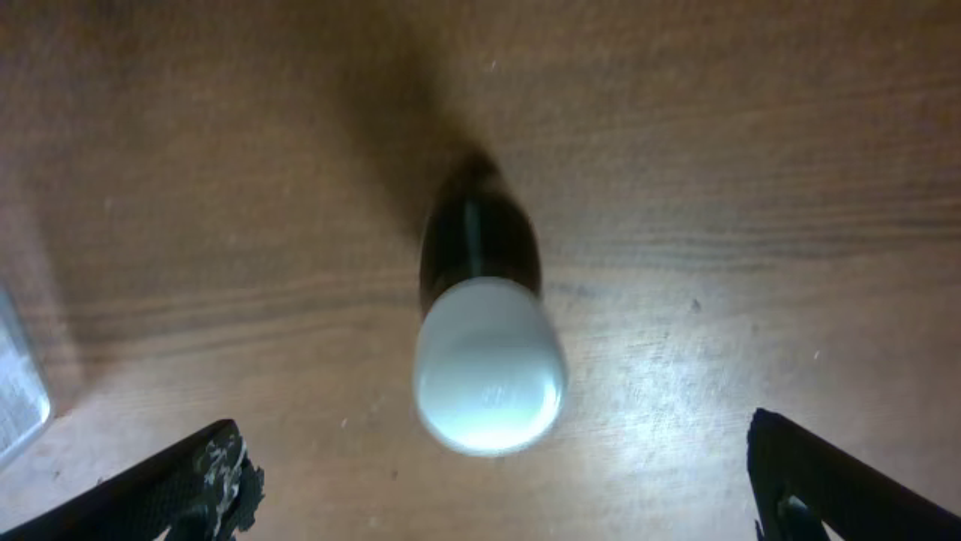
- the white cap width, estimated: 3 cm
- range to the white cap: 9 cm
